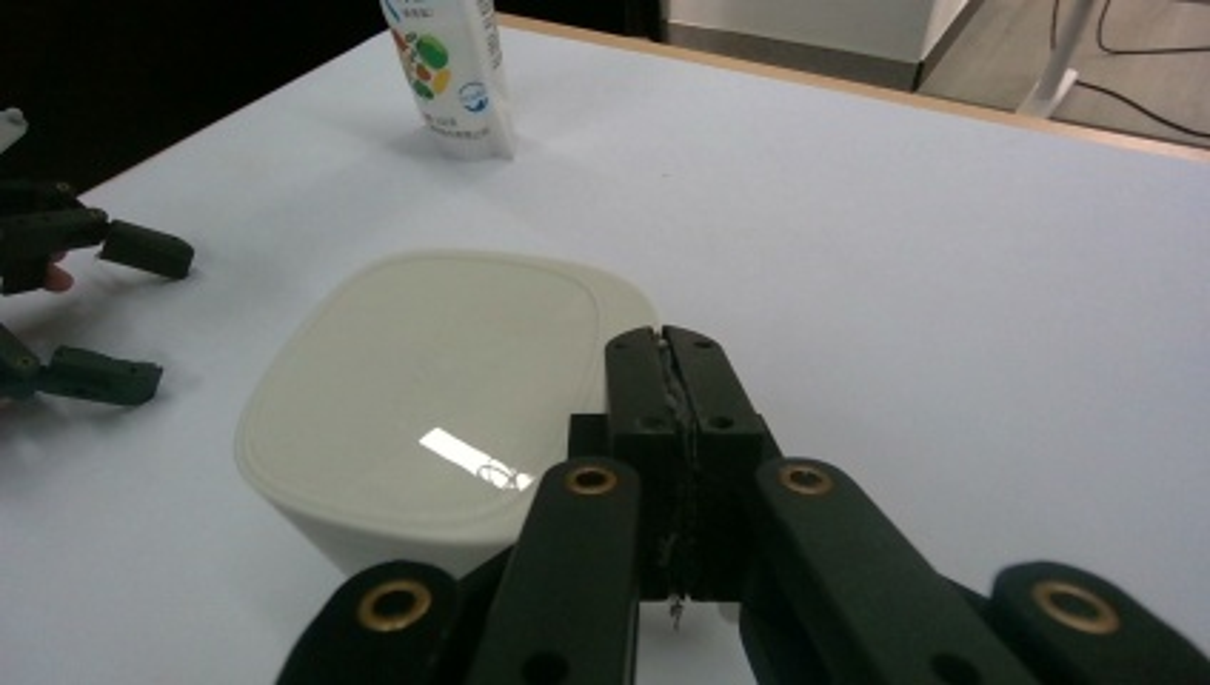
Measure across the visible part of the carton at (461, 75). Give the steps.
Physical size ≈ 5.8 cm
Opposite edges: (408, 83), (504, 70)
Size in the image = √((504 − 408)² + (83 − 70)²) = 97 px
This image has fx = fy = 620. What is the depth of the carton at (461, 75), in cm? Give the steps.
Depth = focal length × physical size ÷ size in the image = 620 × 5.8 ÷ 97 = 37.1 cm
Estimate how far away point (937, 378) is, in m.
0.25
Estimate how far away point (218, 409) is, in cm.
28.7
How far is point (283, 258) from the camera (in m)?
0.36
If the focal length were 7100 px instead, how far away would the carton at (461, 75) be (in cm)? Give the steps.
Depth = focal length × physical size ÷ size in the image = 7100 × 5.8 ÷ 97 = 424.5 cm
